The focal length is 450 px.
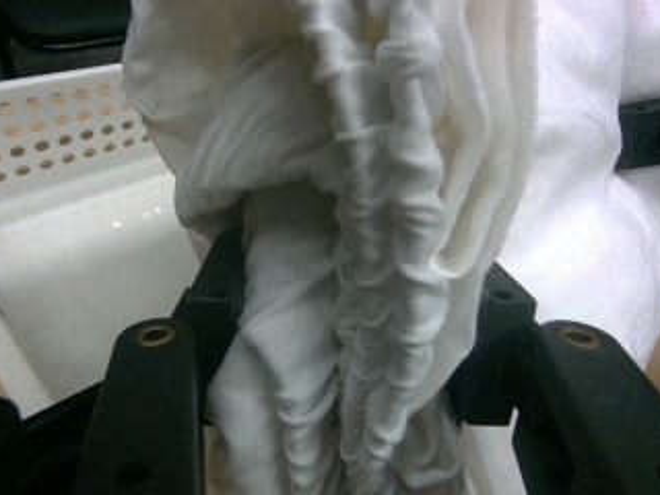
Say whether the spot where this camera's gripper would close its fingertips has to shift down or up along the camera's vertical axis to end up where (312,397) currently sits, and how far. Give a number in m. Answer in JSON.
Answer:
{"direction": "down", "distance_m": 0.018}

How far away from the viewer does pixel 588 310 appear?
0.12 m

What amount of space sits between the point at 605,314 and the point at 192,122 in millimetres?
114

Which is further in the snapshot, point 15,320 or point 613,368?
point 15,320

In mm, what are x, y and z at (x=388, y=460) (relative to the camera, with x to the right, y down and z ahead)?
(10, 37, 79)

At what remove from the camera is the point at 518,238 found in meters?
0.11

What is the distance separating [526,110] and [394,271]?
30 mm

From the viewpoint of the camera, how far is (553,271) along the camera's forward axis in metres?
0.12

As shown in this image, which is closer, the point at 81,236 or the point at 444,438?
the point at 444,438

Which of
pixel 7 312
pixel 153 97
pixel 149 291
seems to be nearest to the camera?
pixel 153 97

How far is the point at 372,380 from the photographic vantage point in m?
0.07

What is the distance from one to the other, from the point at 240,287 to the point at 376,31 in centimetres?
4.8

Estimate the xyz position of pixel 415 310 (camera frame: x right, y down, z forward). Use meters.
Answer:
(0.012, 0.009, 0.067)

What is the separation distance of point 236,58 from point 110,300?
0.23 m

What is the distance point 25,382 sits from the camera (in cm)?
15.4

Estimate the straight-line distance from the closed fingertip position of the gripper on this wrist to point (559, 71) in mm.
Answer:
90

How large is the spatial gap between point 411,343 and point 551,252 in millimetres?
70

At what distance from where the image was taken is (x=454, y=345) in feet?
0.24

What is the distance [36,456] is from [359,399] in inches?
1.93

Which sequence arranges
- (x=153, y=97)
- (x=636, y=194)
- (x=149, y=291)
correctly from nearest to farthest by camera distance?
(x=153, y=97), (x=636, y=194), (x=149, y=291)

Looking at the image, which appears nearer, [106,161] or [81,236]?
[81,236]

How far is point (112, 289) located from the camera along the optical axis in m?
0.27

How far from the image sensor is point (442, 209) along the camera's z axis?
0.209 feet

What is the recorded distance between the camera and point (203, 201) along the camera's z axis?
9.2cm

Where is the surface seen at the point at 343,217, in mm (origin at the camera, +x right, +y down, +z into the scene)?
(2, -5, 72)

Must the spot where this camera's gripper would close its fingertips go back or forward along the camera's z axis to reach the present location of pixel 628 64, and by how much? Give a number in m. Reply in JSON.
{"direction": "forward", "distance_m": 0.047}

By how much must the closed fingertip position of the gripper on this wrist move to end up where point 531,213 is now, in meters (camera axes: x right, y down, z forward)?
(0.049, -0.016, 0.002)
